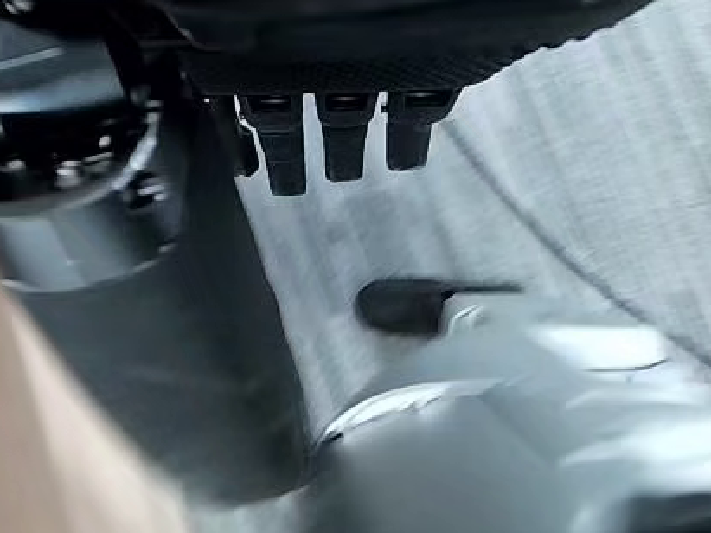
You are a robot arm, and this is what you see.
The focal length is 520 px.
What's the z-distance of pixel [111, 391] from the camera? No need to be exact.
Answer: About 8 cm from the camera.
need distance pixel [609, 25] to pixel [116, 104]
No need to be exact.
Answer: About 6 cm apart.
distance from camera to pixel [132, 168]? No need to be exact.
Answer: It's about 6 cm away.
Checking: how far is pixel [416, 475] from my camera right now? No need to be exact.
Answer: It's roughly 14 cm from the lens.
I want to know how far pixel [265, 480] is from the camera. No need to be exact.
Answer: Depth: 10 cm.
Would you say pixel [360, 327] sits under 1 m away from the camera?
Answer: yes
